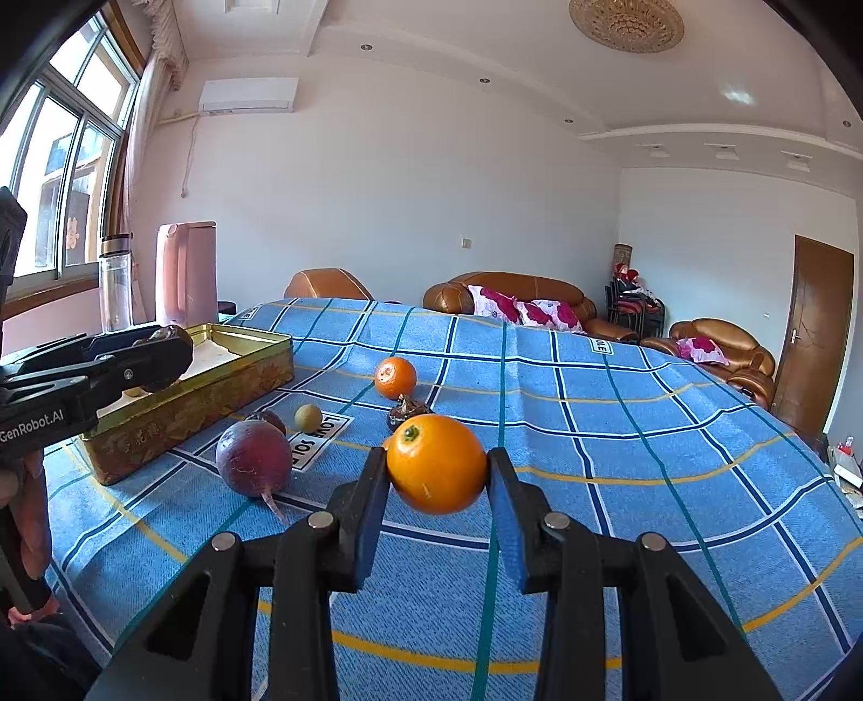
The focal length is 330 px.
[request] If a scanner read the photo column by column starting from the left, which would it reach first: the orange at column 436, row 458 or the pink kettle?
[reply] the pink kettle
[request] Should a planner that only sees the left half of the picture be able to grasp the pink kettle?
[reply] yes
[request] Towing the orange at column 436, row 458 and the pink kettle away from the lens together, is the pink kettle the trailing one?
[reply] no
